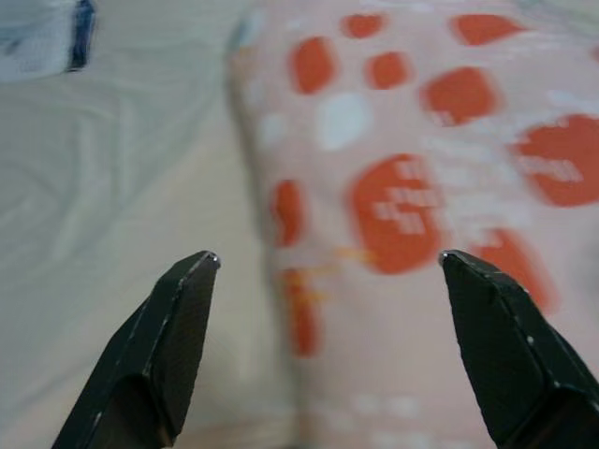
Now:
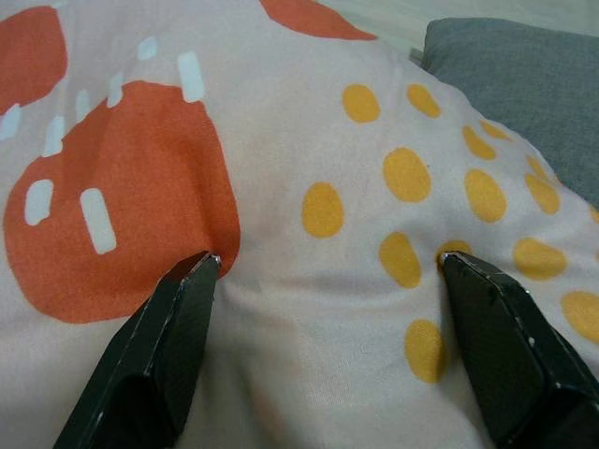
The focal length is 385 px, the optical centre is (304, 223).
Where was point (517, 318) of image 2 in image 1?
on the gripper
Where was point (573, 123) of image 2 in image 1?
out of view
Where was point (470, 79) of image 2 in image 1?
out of view
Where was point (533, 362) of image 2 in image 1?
on the gripper
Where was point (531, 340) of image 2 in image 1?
on the gripper
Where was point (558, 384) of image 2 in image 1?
on the gripper
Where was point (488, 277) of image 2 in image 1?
on the gripper
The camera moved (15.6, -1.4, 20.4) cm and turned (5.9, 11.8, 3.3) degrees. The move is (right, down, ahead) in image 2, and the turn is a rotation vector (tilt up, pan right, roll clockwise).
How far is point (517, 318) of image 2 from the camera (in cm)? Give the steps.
Match in image 1: it moves with the camera, so can't triangulate
Estimated depth ≈ 7.5 cm
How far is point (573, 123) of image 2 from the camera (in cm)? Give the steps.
Match in image 1: out of view, so can't triangulate
Estimated depth ≈ 21.1 cm
